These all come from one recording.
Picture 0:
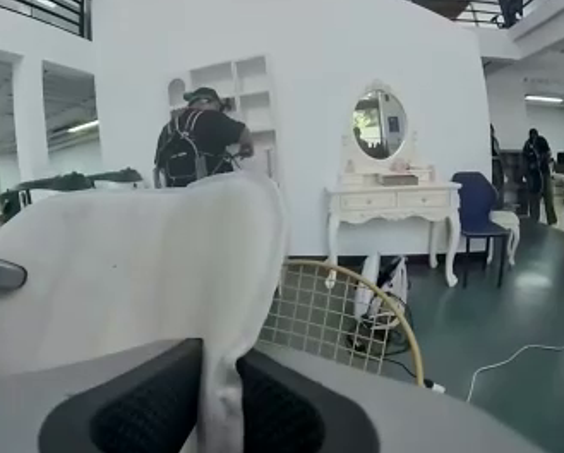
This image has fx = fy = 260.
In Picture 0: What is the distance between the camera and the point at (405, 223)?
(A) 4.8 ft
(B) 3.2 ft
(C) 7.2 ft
C

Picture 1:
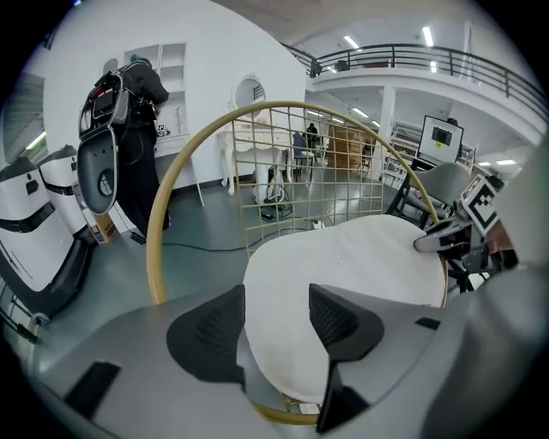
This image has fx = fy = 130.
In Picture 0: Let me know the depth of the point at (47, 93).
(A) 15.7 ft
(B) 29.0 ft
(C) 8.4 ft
C

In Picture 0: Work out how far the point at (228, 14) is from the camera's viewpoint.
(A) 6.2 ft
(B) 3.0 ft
A

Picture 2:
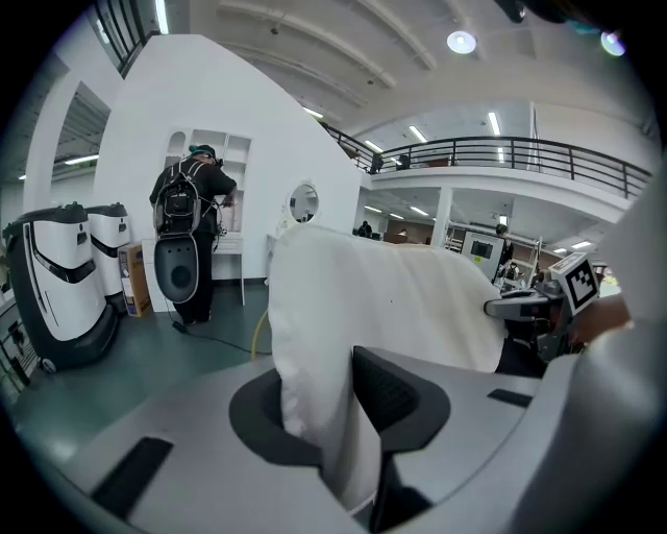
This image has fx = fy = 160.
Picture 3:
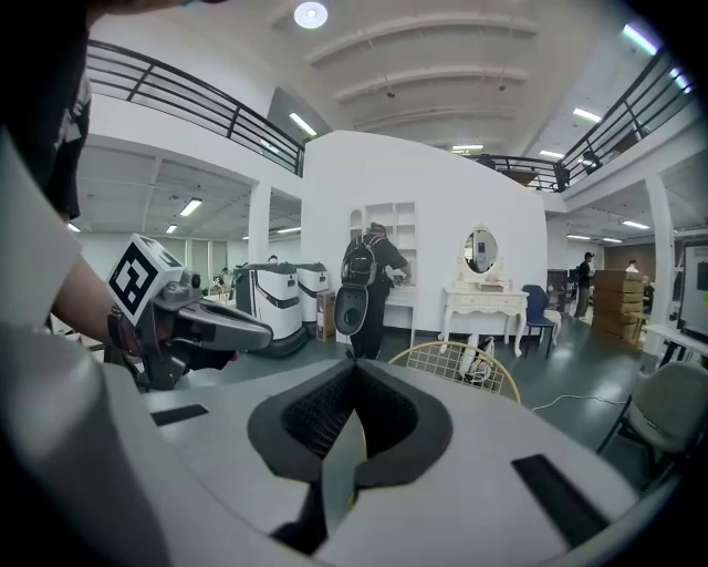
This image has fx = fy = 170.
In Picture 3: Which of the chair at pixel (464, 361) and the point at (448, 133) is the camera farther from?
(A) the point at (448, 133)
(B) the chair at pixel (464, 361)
A

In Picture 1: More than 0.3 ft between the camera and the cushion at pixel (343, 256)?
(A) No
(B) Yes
B

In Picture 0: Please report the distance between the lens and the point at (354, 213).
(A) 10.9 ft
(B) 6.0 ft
B

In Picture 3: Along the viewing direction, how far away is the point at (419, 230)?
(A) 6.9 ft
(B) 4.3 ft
A

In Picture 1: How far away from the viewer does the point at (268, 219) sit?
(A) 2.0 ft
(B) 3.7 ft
B

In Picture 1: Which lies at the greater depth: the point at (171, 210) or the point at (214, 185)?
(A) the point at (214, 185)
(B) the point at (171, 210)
A

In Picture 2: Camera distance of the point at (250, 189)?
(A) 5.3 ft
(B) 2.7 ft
A

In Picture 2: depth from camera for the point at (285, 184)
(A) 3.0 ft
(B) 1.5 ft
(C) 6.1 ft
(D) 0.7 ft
C

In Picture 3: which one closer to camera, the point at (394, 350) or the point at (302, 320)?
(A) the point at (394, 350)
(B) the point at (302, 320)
A

